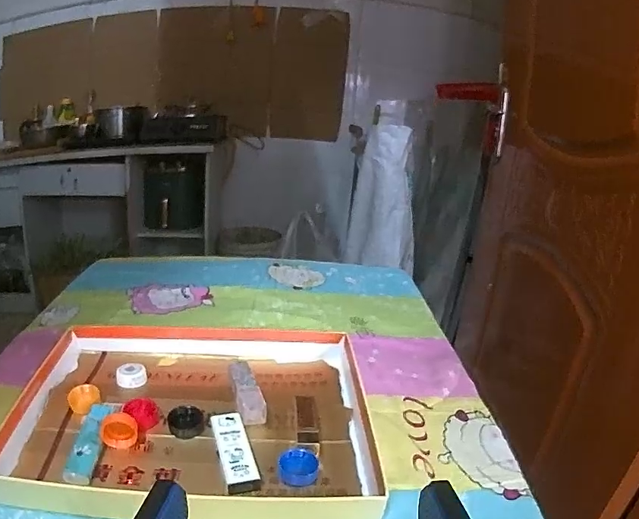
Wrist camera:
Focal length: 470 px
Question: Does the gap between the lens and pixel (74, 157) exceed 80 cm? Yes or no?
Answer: Yes.

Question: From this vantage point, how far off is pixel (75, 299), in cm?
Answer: 59.9 cm.

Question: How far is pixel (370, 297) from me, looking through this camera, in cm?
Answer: 68.1 cm.

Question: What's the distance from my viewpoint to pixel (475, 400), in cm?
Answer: 45.0 cm.

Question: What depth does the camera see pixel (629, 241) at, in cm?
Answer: 57.0 cm.

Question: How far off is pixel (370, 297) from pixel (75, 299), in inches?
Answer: 16.7 in.

